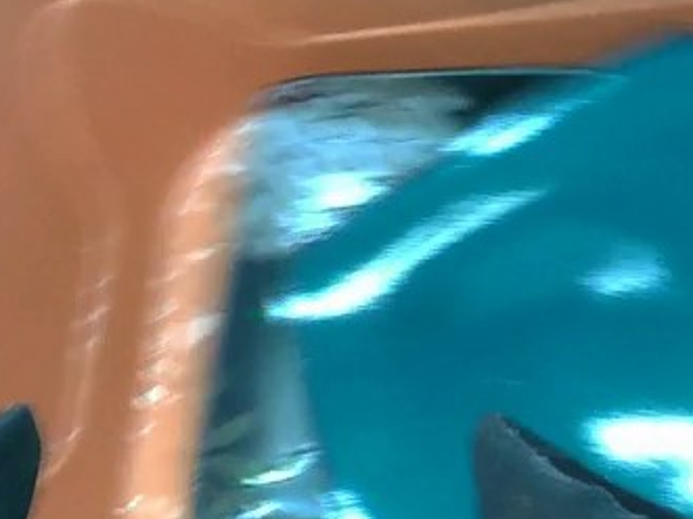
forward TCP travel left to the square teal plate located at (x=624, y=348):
7.5 centimeters
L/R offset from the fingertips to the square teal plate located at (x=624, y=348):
right 10.9 centimeters
